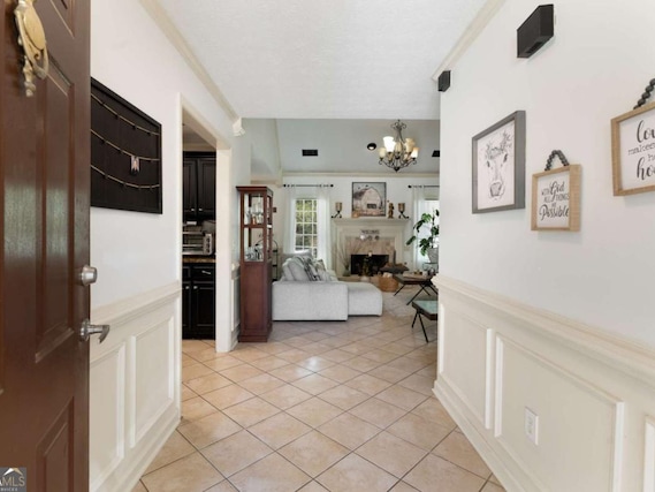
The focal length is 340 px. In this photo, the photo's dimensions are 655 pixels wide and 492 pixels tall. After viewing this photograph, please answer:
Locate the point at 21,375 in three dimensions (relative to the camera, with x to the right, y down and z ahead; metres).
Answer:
(-0.56, 0.23, 0.60)

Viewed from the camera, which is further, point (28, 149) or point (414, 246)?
point (414, 246)

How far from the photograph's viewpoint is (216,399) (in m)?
2.52

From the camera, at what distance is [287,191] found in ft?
27.0

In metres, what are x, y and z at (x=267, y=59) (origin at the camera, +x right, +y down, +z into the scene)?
(-0.42, -1.30, 2.33)

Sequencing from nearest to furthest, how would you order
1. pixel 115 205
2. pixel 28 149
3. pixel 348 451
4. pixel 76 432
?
pixel 28 149 → pixel 76 432 → pixel 115 205 → pixel 348 451

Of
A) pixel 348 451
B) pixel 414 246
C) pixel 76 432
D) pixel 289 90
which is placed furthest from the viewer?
pixel 414 246

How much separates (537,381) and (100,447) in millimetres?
1905

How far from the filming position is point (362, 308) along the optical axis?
16.7ft

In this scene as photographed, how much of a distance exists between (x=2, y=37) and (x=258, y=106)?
9.38 feet

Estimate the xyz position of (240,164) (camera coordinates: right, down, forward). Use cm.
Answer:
(-101, -95, 388)

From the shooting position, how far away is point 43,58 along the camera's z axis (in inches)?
24.4

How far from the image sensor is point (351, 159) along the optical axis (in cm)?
799

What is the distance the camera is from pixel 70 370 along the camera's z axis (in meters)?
0.83

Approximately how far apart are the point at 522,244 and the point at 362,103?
2012mm

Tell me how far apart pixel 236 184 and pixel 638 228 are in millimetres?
3371

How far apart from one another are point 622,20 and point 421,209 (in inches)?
287

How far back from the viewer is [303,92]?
2.84 meters

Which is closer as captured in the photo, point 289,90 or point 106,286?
point 106,286

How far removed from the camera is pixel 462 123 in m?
2.26

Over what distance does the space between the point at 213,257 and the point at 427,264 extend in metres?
5.37

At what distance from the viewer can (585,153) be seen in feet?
4.01

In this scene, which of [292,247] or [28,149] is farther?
[292,247]
